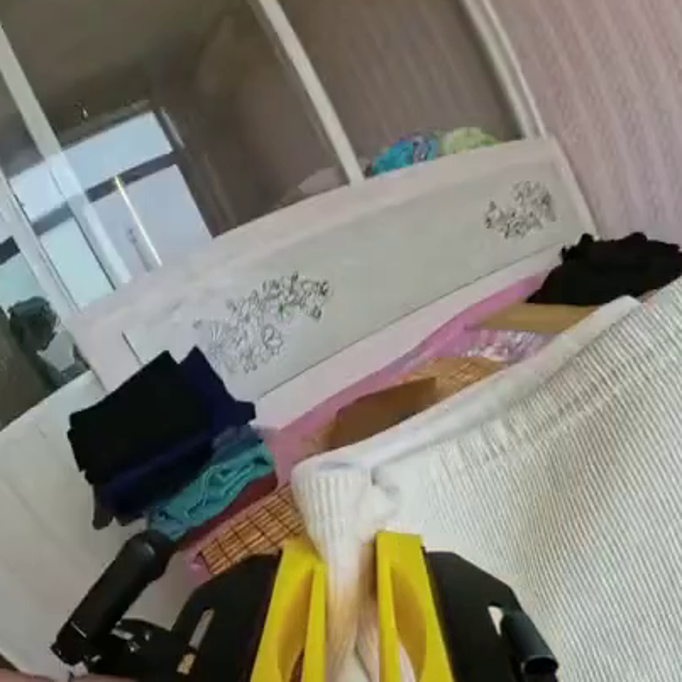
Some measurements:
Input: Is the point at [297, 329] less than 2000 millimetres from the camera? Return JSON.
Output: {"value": true}
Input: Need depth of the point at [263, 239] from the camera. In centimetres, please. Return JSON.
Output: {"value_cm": 140.3}
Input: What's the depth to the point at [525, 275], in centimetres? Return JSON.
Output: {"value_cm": 182.3}
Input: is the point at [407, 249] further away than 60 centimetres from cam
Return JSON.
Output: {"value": true}
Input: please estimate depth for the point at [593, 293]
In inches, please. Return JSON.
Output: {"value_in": 57.6}
